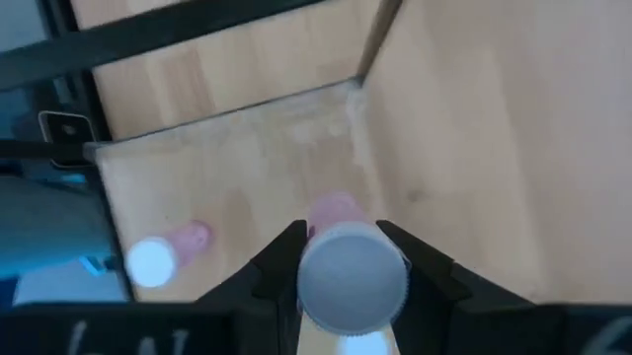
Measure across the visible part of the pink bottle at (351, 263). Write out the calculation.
Real size ≈ 2.4 cm
Opposite edges: (299, 263), (404, 263)
Size in pixels = 404 − 299 = 105 px
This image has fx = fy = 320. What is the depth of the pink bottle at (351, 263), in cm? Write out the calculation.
Distance from the camera = focal length × real size / size in pixels = 320 × 2.4 / 105 = 7.3 cm
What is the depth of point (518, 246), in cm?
27.0
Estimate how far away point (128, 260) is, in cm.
17.8
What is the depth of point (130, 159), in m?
0.236
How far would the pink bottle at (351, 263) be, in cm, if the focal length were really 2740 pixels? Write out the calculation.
Distance from the camera = focal length × real size / size in pixels = 2740 × 2.4 / 105 = 62.6 cm
